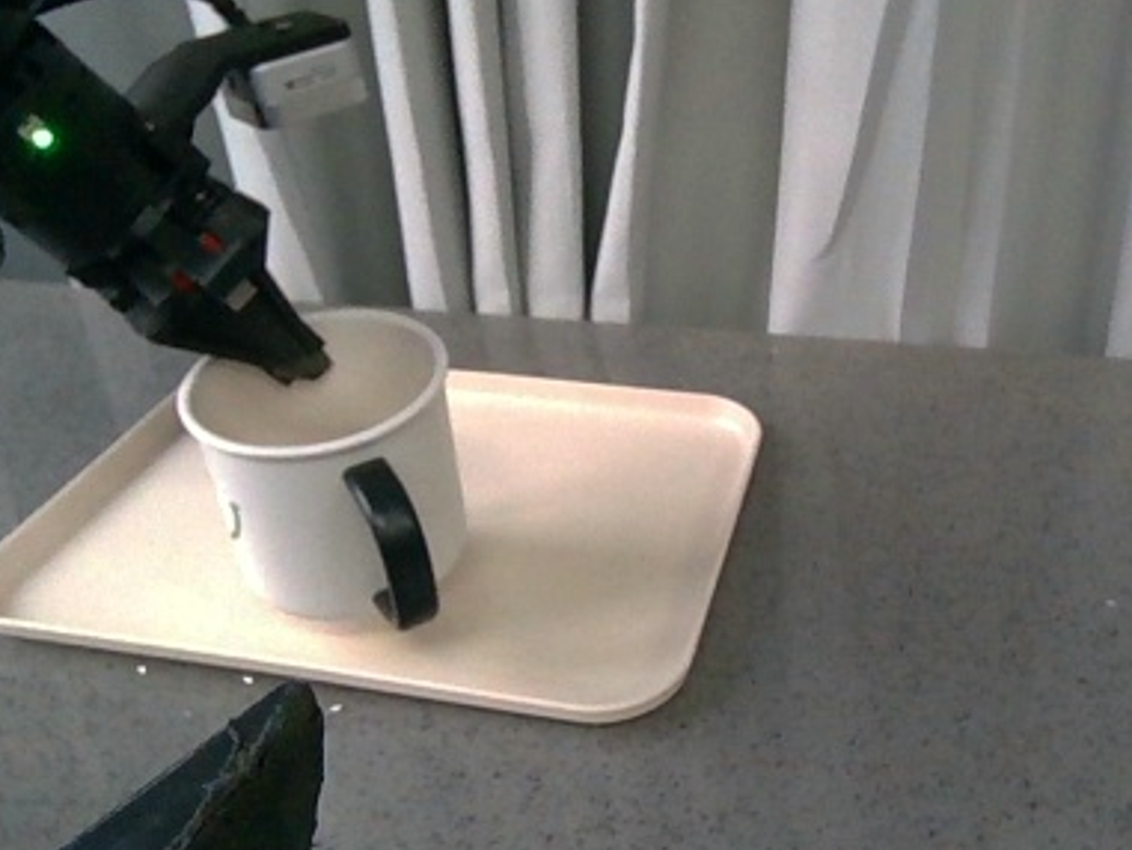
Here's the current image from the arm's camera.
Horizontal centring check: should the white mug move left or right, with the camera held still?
right
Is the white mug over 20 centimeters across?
nope
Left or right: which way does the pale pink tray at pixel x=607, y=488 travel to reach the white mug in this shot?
left
